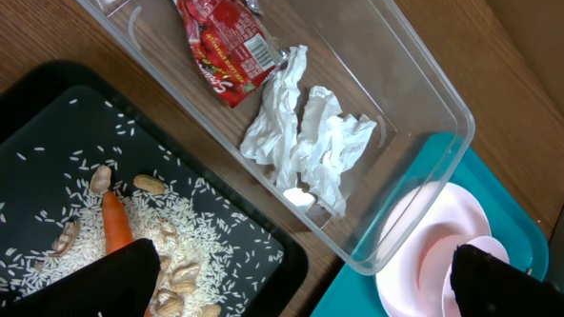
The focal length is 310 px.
Compute the x-y correction (tool frame, no approach) needed to point the gripper at the red wrapper @ (224,36). [mm] No need to be exact.
left: 74 and up: 39
What is the forward (approach-axis) distance from the jaw tips to the red wrapper @ (224,36) in mm? No need to be exact. Leave out the unit.
225
